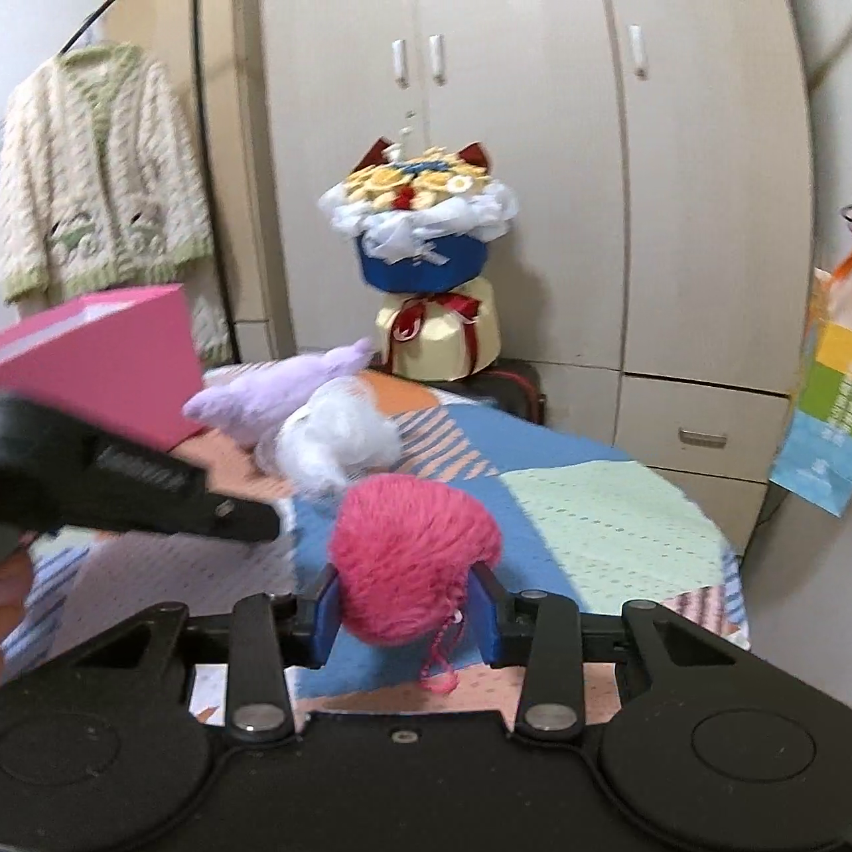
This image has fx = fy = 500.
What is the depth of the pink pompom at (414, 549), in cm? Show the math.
Actual span: about 5.3 cm
Opposite edges: (387, 645), (434, 482)
Span in pixels = sqrt((434 - 387)^2 + (645 - 482)^2) = 170 px
Distance from the camera = focal length * actual span / span in pixels = 500 * 5.3 / 170 = 15.6 cm
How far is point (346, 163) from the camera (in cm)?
85.1
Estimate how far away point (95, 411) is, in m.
0.28
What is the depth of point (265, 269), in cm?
119.4
